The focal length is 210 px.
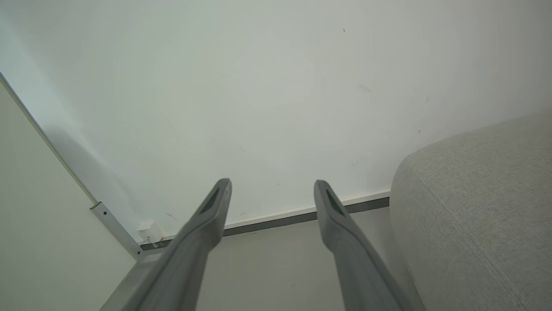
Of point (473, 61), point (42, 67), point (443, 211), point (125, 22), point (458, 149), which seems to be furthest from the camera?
point (42, 67)

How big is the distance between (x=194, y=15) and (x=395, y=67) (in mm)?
551

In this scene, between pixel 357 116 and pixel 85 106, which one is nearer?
pixel 357 116

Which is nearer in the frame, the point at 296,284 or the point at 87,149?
the point at 296,284

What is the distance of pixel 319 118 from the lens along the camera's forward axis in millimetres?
635

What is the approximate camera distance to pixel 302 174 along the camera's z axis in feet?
2.42

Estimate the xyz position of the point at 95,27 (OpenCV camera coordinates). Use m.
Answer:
(-0.538, -0.435, 0.599)

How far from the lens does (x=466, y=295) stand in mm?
226

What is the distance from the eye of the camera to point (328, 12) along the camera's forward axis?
1.661 ft

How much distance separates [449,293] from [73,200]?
3.387ft

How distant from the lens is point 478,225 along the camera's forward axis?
0.794 feet

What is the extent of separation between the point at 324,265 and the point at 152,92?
2.546 feet

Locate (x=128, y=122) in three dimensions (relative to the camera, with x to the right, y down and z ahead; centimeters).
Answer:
(-52.1, -17.8, 73.9)

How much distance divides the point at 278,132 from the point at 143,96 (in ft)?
1.50

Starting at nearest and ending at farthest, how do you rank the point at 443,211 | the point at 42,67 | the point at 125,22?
the point at 443,211, the point at 125,22, the point at 42,67

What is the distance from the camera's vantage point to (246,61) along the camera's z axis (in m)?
0.59

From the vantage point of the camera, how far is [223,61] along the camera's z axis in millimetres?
598

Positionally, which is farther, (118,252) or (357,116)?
(118,252)

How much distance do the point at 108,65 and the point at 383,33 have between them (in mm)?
810

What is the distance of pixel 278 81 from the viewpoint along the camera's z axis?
60.2 centimetres

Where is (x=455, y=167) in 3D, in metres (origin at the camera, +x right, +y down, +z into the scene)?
(0.283, -0.009, 0.320)

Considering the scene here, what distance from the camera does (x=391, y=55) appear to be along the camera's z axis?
52.8cm

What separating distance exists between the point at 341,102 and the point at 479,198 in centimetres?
42.3
